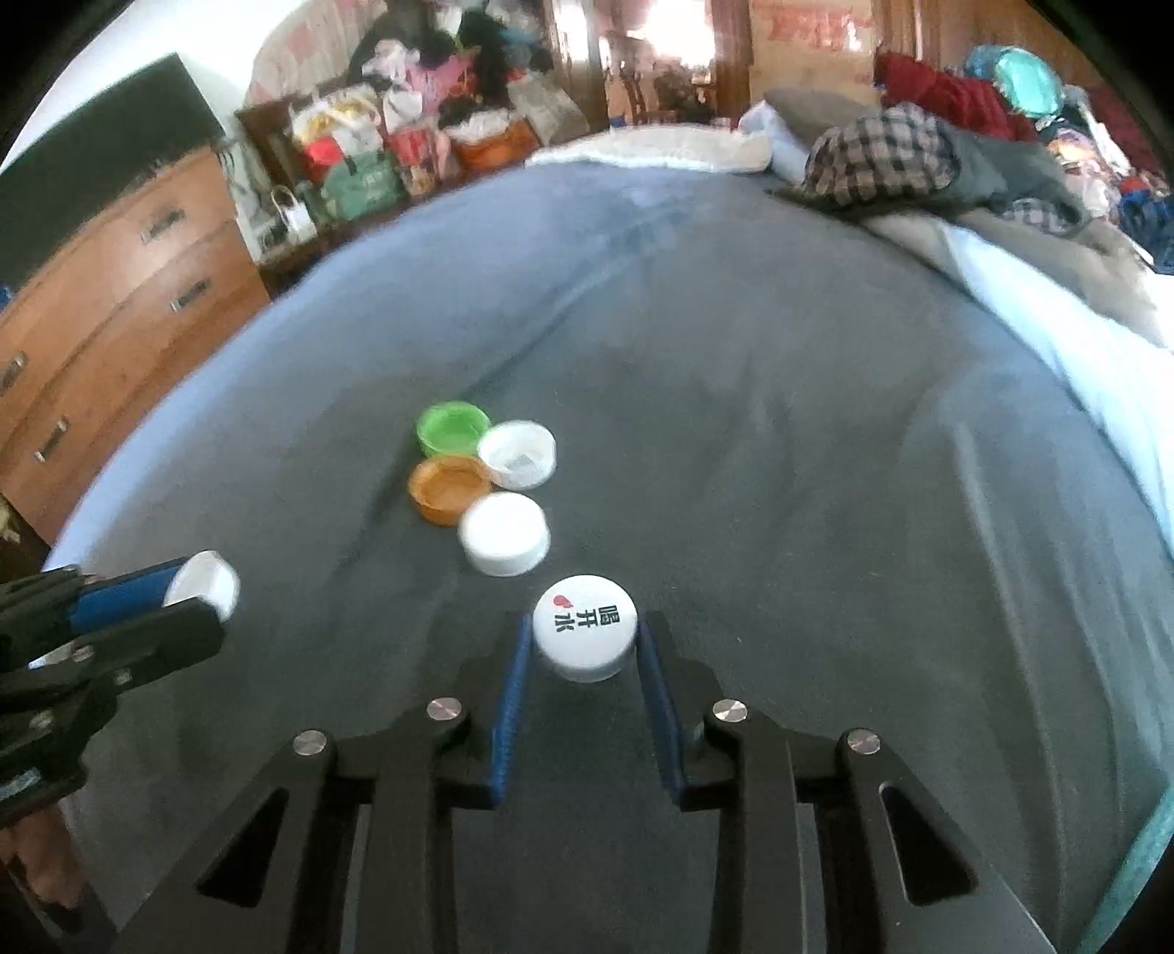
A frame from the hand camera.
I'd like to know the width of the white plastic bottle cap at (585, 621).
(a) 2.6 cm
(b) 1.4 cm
a
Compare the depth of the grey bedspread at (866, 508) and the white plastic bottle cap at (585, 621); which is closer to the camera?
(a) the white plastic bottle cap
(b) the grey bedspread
a
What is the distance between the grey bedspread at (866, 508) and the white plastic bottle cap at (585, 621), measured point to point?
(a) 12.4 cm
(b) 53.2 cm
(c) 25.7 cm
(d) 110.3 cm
a
